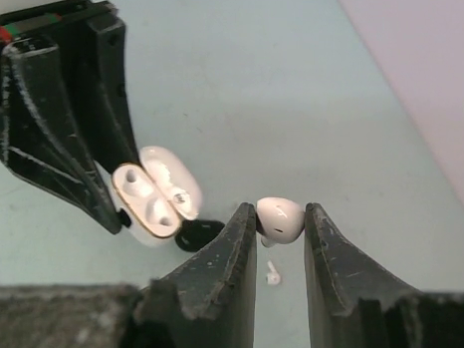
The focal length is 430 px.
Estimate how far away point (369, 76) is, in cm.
84.5
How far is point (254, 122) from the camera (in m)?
0.65
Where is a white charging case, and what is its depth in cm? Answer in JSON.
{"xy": [159, 194], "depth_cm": 25.6}
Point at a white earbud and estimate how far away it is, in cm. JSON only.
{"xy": [280, 212], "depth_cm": 14.3}
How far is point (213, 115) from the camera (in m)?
0.62
